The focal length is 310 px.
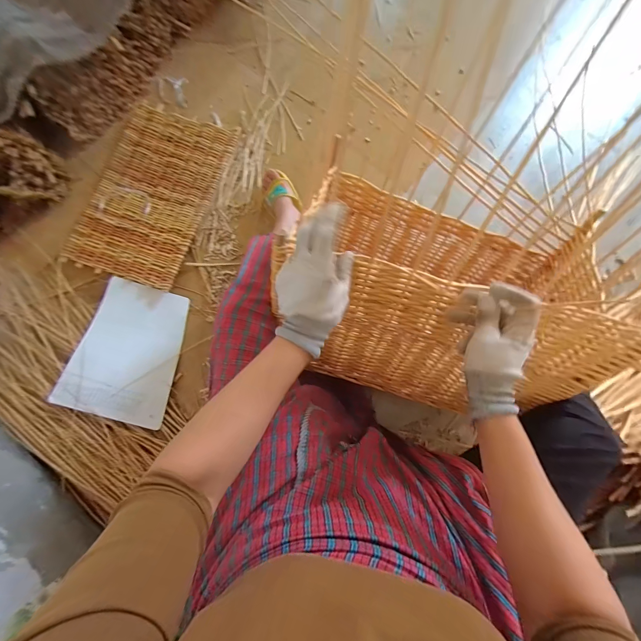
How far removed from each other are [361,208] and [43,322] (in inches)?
32.71

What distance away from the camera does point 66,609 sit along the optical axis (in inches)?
7.44

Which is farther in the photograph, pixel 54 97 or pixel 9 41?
pixel 54 97

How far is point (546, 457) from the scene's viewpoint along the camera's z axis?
1.604 ft

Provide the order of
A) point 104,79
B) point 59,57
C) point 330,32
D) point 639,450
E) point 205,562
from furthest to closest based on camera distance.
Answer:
point 330,32 > point 104,79 > point 59,57 > point 639,450 > point 205,562

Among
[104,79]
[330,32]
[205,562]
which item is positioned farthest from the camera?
[330,32]

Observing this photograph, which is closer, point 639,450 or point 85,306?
point 639,450

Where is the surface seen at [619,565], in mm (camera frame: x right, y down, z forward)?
(670, 548, 697)

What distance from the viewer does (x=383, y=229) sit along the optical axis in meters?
0.746

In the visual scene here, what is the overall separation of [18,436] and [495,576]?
0.985m

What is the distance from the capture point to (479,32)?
39.00 inches

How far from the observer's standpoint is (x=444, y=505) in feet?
1.506

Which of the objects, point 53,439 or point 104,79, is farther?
point 104,79

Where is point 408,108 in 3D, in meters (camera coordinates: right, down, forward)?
(0.275, -0.666, 0.977)

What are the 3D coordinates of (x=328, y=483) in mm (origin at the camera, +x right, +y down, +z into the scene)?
(11, 239, 458)

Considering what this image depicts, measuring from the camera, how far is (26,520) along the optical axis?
0.596 m

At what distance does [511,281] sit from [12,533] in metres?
1.158

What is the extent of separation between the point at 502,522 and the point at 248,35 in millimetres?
1388

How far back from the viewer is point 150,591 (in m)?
0.219

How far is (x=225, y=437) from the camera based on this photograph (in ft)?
1.146

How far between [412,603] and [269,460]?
0.277m

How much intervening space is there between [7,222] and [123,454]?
706 mm

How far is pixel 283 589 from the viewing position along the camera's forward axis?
0.773 feet
